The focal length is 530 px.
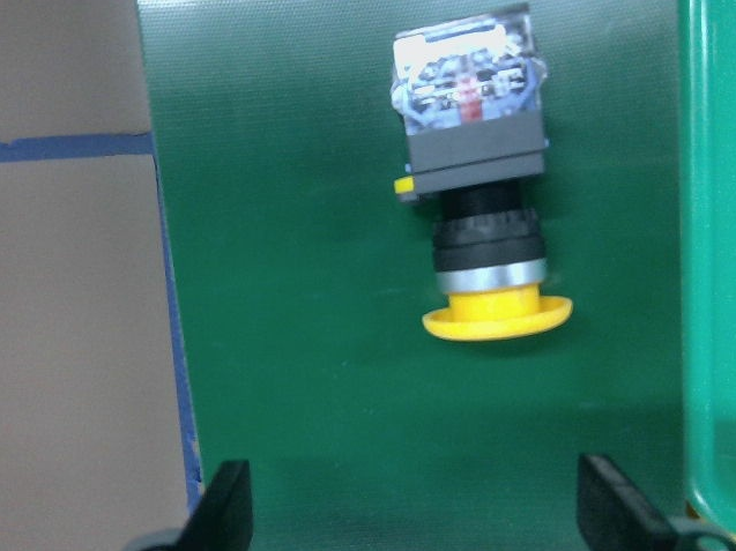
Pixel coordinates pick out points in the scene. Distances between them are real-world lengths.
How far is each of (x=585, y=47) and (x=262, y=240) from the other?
10.7 cm

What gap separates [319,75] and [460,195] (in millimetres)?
54

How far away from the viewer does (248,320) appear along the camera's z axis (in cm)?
16.7

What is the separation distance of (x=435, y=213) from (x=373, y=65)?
46 millimetres

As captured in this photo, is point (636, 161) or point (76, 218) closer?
point (636, 161)

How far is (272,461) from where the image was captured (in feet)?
0.570

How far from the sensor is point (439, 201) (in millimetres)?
154

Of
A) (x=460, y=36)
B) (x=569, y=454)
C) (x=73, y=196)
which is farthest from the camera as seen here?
(x=73, y=196)

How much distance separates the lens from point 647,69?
144mm

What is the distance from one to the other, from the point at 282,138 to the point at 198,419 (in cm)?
9.3

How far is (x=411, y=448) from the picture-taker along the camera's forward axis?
16.8cm

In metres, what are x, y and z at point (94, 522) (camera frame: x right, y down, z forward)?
(-0.133, 0.120, 0.261)

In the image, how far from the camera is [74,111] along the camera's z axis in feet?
0.759

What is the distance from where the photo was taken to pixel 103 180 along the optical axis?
0.770 ft

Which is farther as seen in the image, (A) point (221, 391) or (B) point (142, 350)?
(B) point (142, 350)

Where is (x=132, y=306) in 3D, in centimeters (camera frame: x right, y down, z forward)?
(-10.6, 1.4, 24.2)

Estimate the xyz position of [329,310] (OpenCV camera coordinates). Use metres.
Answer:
(-0.012, 0.011, 0.164)

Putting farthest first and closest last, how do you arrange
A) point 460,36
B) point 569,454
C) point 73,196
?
point 73,196 > point 569,454 > point 460,36

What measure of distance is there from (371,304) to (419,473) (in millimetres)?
56

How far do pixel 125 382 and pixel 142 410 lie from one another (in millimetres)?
15

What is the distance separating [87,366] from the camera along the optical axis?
0.249m

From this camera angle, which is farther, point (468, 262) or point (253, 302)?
point (253, 302)

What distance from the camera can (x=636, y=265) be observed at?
15.2 centimetres
